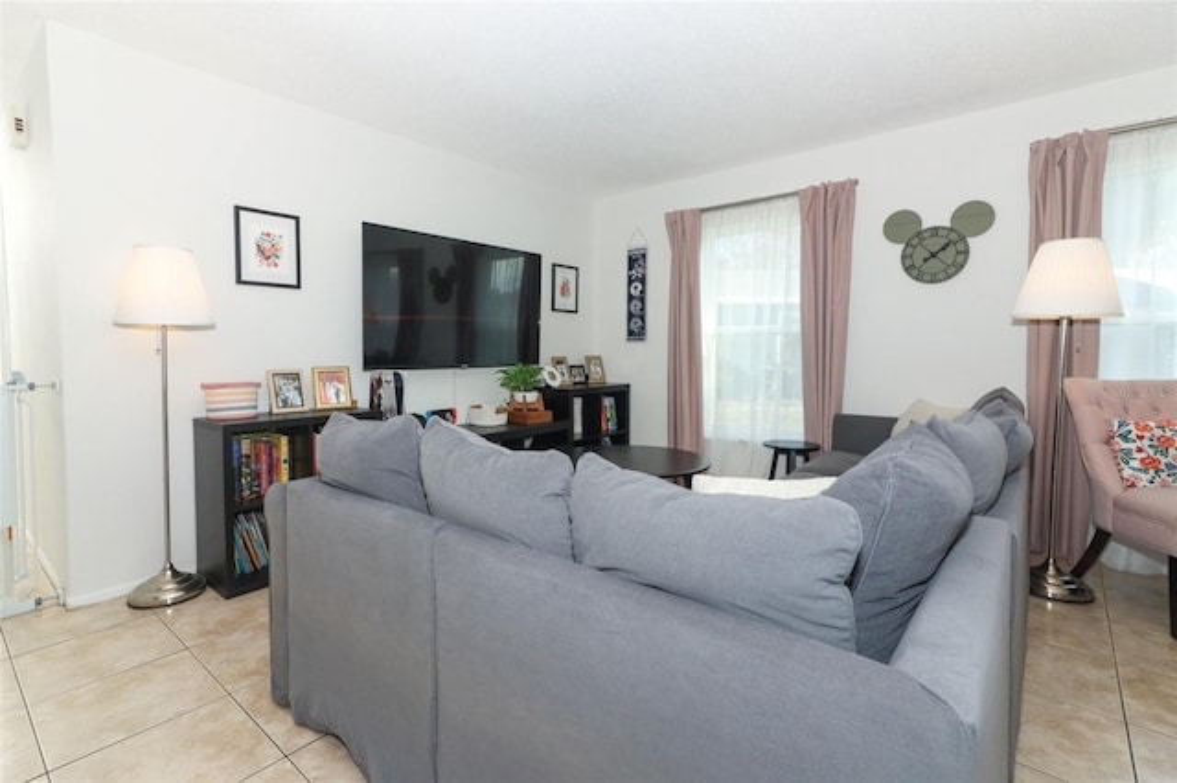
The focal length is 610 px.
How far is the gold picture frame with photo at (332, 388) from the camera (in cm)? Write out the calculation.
Edge pixels: (333, 366), (333, 409)
Real span ≈ 22.9 cm
Span in the image = 409 − 366 = 43 px
Distance from the camera = focal length × real span / span in the image = 610 × 22.9 / 43 = 324.9 cm
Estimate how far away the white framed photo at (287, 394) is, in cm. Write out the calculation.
Edge pixels: (286, 370), (286, 413)
Real span ≈ 21.4 cm
Span in the image = 413 − 370 = 43 px
Distance from the camera = focal length × real span / span in the image = 610 × 21.4 / 43 = 303.6 cm
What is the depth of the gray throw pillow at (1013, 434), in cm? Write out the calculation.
Edge pixels: (986, 392), (1025, 464)
Real span ≈ 25.9 cm
Span in the image = √((1025 − 986)² + (464 − 392)²) = 82 px
Distance from the camera = focal length × real span / span in the image = 610 × 25.9 / 82 = 192.7 cm
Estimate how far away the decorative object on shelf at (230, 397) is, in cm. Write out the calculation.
Edge pixels: (203, 401), (259, 399)
Real span ≈ 25.7 cm
Span in the image = √((259 − 203)² + (401 − 399)²) = 56 px
Distance from the camera = focal length × real span / span in the image = 610 × 25.7 / 56 = 279.9 cm
